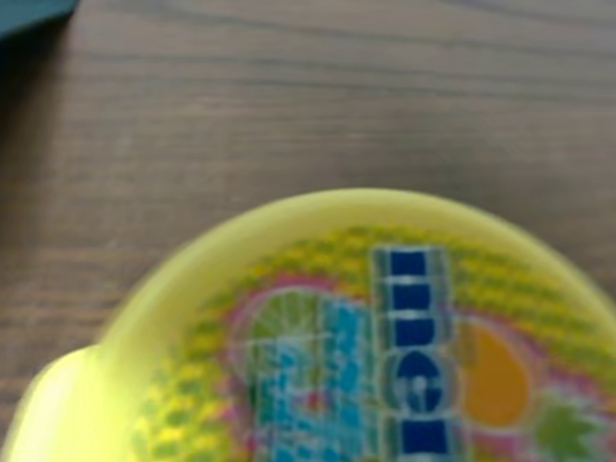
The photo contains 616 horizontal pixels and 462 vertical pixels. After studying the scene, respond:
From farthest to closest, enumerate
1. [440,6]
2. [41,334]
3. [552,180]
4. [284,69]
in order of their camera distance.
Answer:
[440,6] > [284,69] > [552,180] > [41,334]

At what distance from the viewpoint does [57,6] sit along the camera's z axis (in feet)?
0.658

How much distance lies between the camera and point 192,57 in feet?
0.624

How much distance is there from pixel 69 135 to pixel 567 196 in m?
0.170

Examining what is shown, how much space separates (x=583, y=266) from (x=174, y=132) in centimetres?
14.1

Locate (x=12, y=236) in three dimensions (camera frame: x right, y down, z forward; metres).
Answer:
(-0.088, 0.002, 0.150)

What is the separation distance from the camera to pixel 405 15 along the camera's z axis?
0.204 meters

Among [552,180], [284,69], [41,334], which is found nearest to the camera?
[41,334]

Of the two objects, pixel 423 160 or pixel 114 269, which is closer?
pixel 114 269

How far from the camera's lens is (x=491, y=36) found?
19.8 cm

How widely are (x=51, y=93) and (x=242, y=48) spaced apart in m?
0.072

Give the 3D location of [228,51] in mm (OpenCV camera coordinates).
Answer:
(-31, -70, 192)

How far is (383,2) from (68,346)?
0.178 metres

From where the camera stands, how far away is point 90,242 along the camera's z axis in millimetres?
149

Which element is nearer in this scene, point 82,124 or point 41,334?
point 41,334

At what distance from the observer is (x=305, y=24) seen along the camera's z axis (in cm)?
20.1

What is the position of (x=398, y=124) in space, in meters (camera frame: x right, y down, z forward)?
(0.033, -0.038, 0.173)

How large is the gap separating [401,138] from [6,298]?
0.132 meters

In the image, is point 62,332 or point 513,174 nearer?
point 62,332

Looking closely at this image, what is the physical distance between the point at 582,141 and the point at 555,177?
22 mm

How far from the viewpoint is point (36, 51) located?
19.2cm

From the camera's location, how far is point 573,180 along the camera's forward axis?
161 mm

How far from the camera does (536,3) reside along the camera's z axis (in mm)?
209
